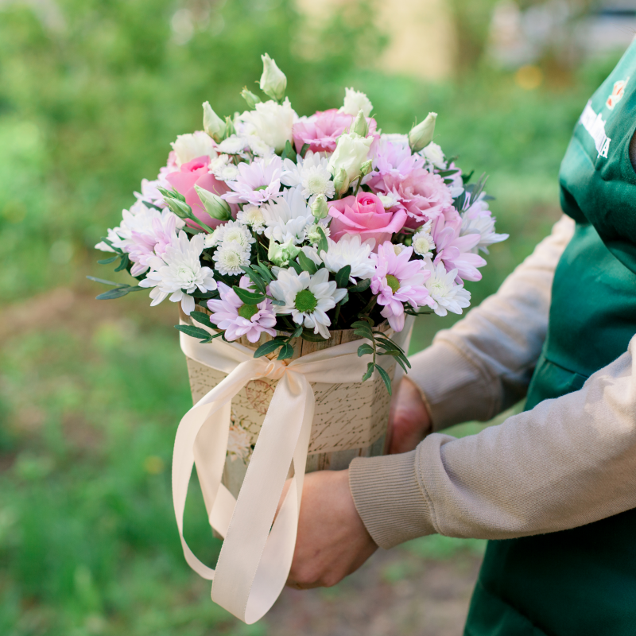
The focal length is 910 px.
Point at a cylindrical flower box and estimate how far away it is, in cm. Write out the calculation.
Position in the image: (333, 410)
Edge pixels: (193, 402), (389, 407)
Size in the image = √((389 − 193)² + (407 − 402)²) = 196 px
Actual size ≈ 17.9 cm
Distance from the camera = focal length × actual size ÷ size in the image = 910 × 17.9 ÷ 196 = 83.1 cm
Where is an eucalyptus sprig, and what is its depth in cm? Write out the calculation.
Position in the image: (378, 350)
Edge pixels: (359, 320), (390, 394)
Size in the image = √((390 − 359)² + (394 − 320)²) = 80 px
Actual size ≈ 6.6 cm
Distance from the camera = focal length × actual size ÷ size in the image = 910 × 6.6 ÷ 80 = 75.1 cm
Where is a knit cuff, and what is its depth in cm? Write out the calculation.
Position in the image: (389, 498)
Edge pixels: (370, 457), (409, 540)
Size in the image = √((409 − 370)² + (540 − 457)²) = 92 px
Actual size ≈ 7.9 cm
Distance from the camera = focal length × actual size ÷ size in the image = 910 × 7.9 ÷ 92 = 78.1 cm
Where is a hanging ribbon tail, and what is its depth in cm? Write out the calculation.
Position in the image: (259, 504)
Edge pixels: (240, 616), (297, 373)
Size in the image = √((297 − 240)² + (616 − 373)²) = 250 px
Actual size ≈ 21.5 cm
Distance from the camera = focal length × actual size ÷ size in the image = 910 × 21.5 ÷ 250 = 78.3 cm
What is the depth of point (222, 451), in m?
0.84
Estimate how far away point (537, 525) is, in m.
0.74
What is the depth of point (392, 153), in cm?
79.2
